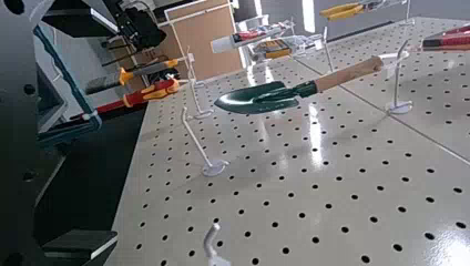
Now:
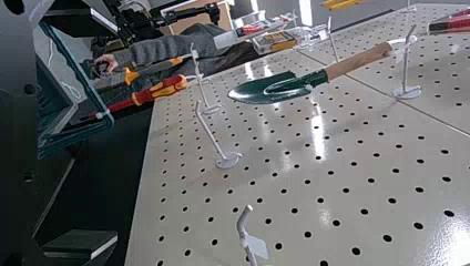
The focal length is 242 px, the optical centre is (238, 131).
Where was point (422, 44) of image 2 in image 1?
[418, 59]
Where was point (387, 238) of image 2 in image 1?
[365, 259]
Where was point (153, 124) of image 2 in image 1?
[144, 127]
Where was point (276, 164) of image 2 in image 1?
[261, 175]
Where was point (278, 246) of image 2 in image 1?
[255, 261]
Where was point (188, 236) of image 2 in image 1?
[166, 245]
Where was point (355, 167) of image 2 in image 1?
[339, 182]
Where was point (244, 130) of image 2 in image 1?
[233, 137]
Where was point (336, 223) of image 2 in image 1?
[315, 240]
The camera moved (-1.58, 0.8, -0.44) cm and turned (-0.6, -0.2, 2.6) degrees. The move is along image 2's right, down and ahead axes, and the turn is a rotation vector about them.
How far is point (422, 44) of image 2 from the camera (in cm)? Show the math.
Same point in image 1: (418, 59)
Lens distortion: small
Without the rotation = (418, 59) rotated by (0.6, 0.2, -2.6) degrees = (416, 48)
Shift in x = 416 - 422 = -6 px, too small to triangulate
Estimated depth ≈ 46.3 cm
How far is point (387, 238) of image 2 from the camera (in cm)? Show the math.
Same point in image 1: (365, 259)
Lens distortion: small
Without the rotation = (365, 259) rotated by (0.6, 0.2, -2.6) degrees = (371, 250)
Shift in x = 371 - 387 = -16 px
Pixels from centre = 371 - 238 = 133 px
Depth = (focal length · move right - pixels from centre · move ahead) / shift = (242 · (-1.58) - 133 · (-0.44)) / (-16) = (-382.36 - (-58.52)) / (-16) = -323.84 / (-16) = 20.2 cm
